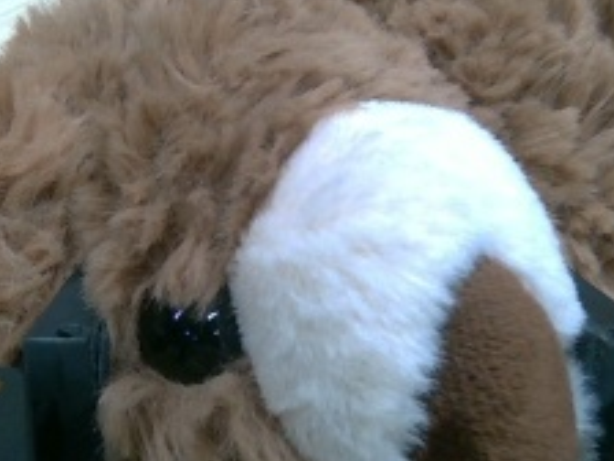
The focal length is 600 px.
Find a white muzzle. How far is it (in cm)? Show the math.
Pixel: (396, 294)
Edge pixels: (270, 405), (573, 291)
Size in pixels = √((573 - 270)² + (405 - 291)²) = 324 px
Real size ≈ 4.3 cm
Distance from the camera = focal length × real size / size in pixels = 600 × 4.3 / 324 = 8.0 cm
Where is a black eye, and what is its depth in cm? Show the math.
Pixel: (187, 338)
Edge pixels: (142, 345), (237, 332)
Size in pixels = √((237 - 142)² + (345 - 332)²) = 96 px
Real size ≈ 1.4 cm
Distance from the camera = focal length × real size / size in pixels = 600 × 1.4 / 96 = 8.8 cm
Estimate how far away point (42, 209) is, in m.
0.10
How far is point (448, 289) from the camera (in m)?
0.07
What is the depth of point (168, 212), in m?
0.09
